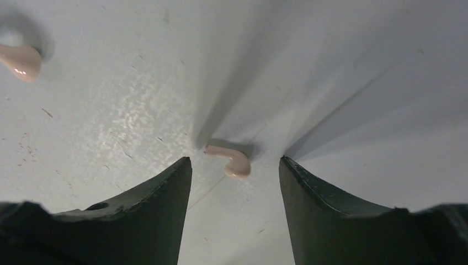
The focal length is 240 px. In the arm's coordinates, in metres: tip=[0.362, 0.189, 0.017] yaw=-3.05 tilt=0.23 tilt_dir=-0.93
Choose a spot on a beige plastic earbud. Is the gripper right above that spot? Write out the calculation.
Beige plastic earbud: pixel (20, 57)
Spot straight below the gripper: (235, 156)
Error right in the image ≈ -0.103 m
Error up in the image ≈ 0.065 m
Image right, in the arm's axes = (cos(yaw), sin(yaw)) = (cos(-3.05), sin(-3.05)) = (-0.996, -0.091)
Image up, in the arm's axes = (-sin(yaw), cos(yaw)) = (0.091, -0.996)
Move = error right × image right + error up × image up = -0.103 × (-0.996, -0.091) + 0.065 × (0.091, -0.996) = (0.109, -0.055) m
Target = tip + move = (0.362, 0.189) + (0.109, -0.055) = (0.471, 0.134) m
Distance to move = √(0.109² + (-0.055)²) = 0.122 m
Lined up (within 0.02 m)? 0.122 ≥ 0.02, so no
